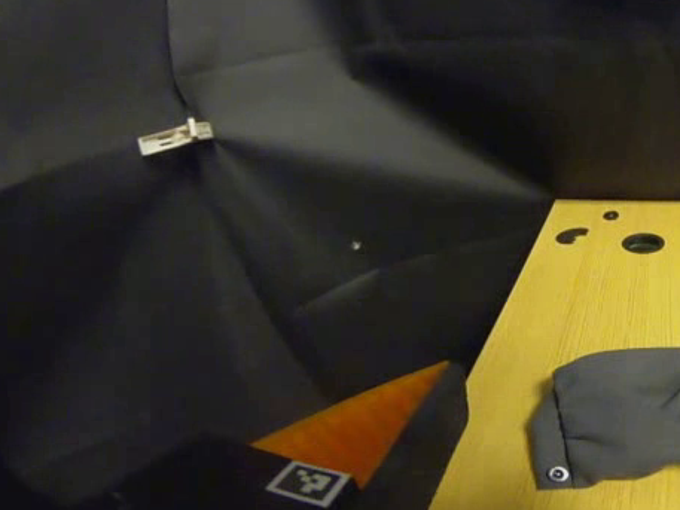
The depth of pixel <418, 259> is 67.9 centimeters.
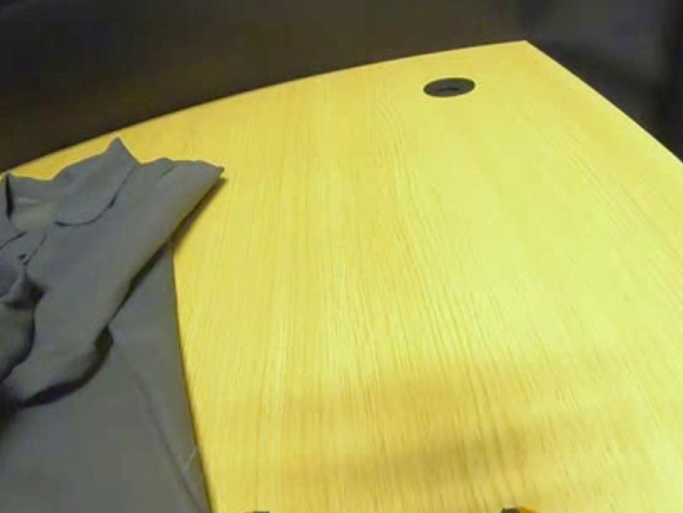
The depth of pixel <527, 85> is 52.4 centimeters.
